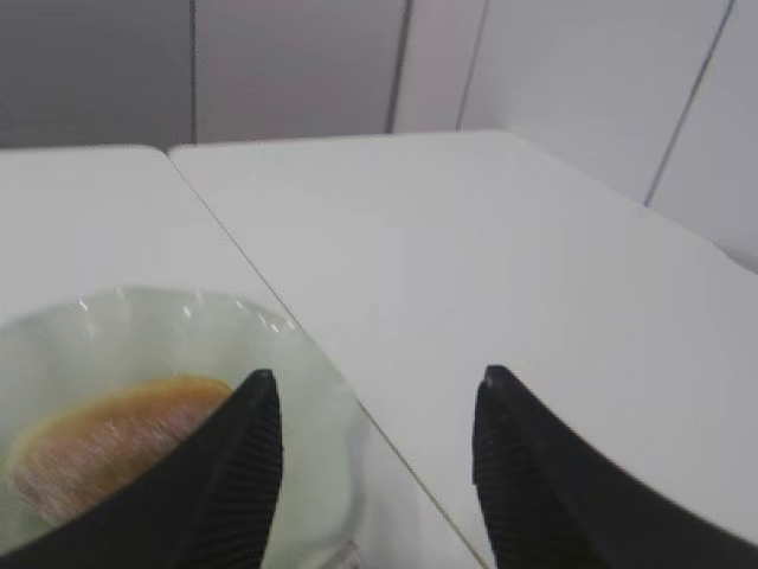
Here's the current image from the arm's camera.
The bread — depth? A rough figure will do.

roughly 11 inches

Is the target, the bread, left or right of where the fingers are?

left

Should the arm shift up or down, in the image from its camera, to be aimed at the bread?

down

